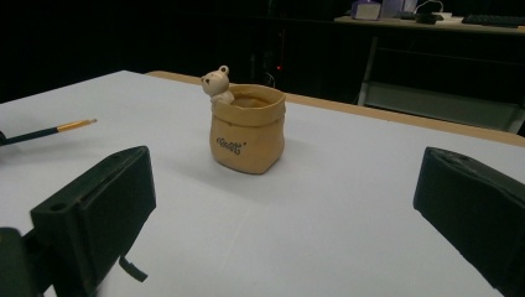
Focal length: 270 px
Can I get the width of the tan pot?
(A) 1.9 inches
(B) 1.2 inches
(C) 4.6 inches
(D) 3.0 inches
(D) 3.0 inches
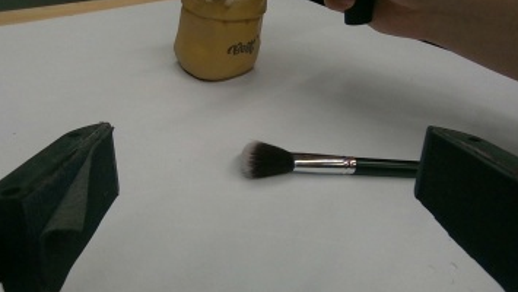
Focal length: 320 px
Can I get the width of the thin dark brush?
0.8 inches
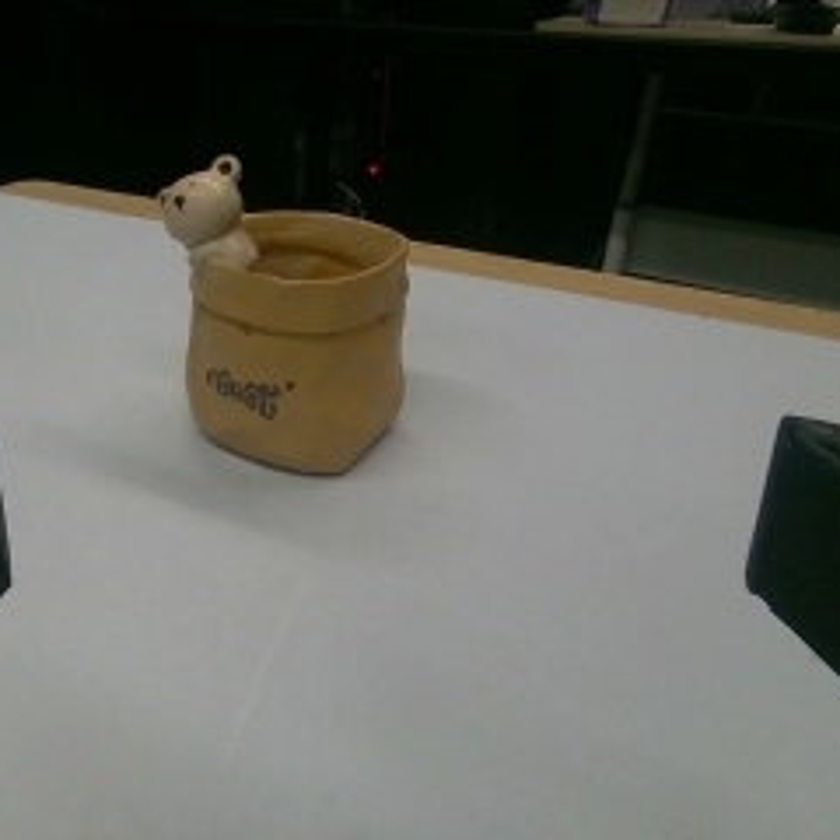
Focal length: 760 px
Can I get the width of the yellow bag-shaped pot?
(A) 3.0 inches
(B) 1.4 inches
(A) 3.0 inches
